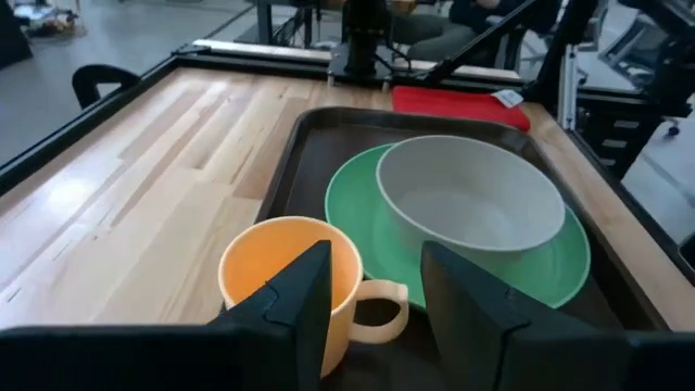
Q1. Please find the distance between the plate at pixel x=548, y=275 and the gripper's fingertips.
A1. 27.2 cm.

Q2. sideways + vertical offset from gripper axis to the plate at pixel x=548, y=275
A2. Right 16.9 cm, then down 11.8 cm.

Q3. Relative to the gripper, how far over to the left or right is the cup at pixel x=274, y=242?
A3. Left 6.4 cm.

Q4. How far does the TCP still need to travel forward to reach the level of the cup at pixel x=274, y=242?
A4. 12.4 cm.

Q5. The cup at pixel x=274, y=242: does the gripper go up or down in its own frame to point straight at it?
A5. Down.

